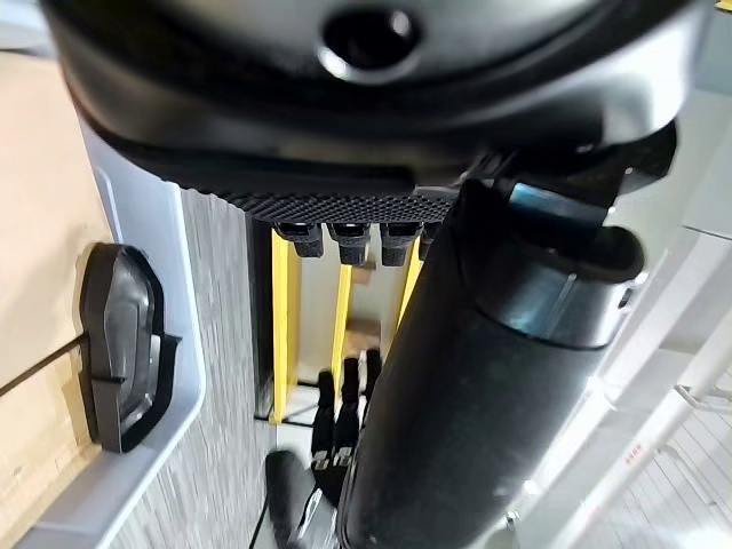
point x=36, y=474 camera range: 14 inches
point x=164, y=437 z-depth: 19 inches
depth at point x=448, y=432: 3 inches
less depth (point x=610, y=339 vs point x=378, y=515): Point x=610, y=339
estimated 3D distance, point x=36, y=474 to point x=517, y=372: 21 inches
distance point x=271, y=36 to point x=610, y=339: 3 inches
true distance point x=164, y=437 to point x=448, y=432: 22 inches
